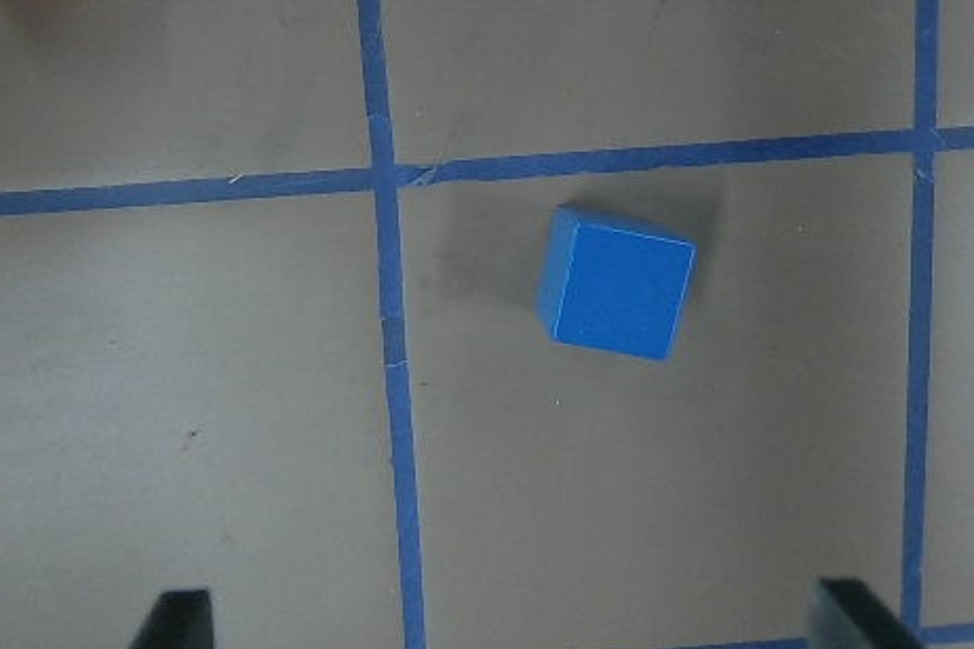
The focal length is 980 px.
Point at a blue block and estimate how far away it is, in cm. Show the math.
Location: (618, 272)
Opposite edges: (601, 347), (627, 219)
Apparent span = sqrt((627 - 601)**2 + (347 - 219)**2) = 131 px
Physical span ~ 5.2 cm
Distance from the camera = focal length * physical span / apparent span = 980 * 5.2 / 131 = 38.9 cm
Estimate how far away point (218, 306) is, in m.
0.431
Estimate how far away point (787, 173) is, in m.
0.429
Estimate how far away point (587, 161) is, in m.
0.425
